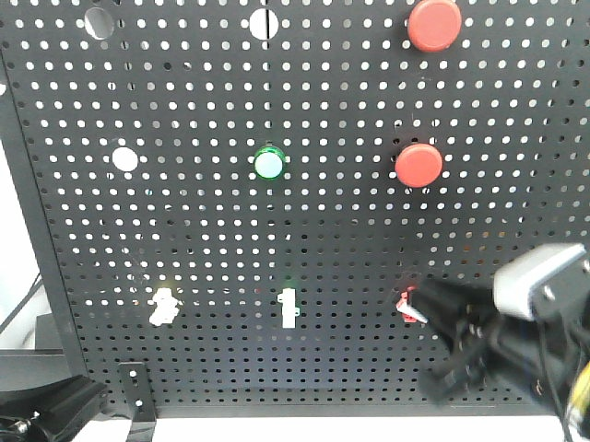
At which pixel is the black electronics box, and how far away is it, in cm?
(48, 357), 55.1 cm
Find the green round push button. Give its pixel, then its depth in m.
(269, 163), 0.389 m
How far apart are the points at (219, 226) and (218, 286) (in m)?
0.07
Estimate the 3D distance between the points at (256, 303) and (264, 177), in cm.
14.5
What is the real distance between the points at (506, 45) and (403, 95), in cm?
8.8
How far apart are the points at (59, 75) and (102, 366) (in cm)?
31.7
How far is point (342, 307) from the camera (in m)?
0.47
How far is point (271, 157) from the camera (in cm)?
38.7
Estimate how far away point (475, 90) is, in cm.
37.8
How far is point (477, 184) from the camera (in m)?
0.41
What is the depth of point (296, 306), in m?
0.45
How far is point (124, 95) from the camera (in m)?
0.38
